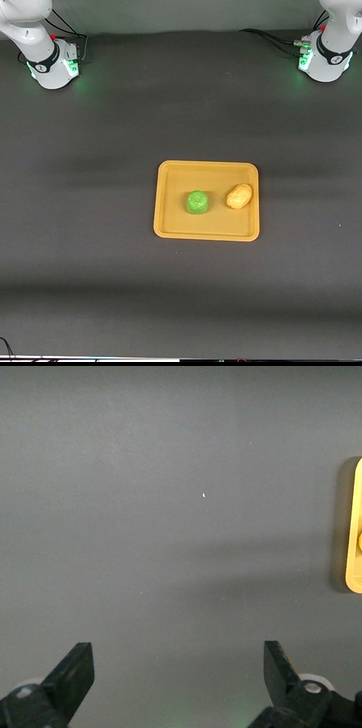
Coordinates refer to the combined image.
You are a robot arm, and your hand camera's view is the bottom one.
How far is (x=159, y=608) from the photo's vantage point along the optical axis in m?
0.582

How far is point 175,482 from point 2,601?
404 mm

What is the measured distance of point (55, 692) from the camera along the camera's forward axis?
0.116m

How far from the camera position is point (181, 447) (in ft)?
1.680

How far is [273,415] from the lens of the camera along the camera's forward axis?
49.9 centimetres

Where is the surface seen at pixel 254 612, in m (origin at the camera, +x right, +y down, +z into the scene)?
(0.149, 0.132, 0.582)

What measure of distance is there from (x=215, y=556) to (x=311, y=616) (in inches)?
9.46

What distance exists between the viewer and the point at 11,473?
524mm

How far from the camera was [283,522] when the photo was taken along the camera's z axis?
541mm

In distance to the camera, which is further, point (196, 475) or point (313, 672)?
point (313, 672)

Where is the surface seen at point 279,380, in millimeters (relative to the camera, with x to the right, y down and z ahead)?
(167, -283, 486)

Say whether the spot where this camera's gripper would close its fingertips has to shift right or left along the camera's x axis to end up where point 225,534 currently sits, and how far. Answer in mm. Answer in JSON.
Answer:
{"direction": "right", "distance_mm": 84}

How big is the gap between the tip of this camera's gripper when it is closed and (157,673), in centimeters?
49.7

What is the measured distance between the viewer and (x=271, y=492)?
528mm

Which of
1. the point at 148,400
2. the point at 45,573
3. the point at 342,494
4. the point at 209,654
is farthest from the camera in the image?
the point at 209,654

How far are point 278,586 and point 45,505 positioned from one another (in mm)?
461

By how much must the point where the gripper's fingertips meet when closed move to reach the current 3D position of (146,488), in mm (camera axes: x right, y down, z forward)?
(-60, -169, 365)

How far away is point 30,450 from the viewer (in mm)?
515

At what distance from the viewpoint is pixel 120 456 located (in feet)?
1.694

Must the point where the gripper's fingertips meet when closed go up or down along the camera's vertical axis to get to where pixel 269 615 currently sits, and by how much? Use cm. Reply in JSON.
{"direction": "down", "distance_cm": 7.7}

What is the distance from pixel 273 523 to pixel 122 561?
0.963 feet

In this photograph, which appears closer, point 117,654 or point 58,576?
point 58,576

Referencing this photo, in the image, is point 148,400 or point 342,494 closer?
point 148,400

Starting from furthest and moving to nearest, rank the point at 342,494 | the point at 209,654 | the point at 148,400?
1. the point at 209,654
2. the point at 342,494
3. the point at 148,400

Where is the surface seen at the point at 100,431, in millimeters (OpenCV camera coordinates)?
(-137, -196, 507)

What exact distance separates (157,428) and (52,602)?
0.384 meters

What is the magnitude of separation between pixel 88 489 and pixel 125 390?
0.178 metres
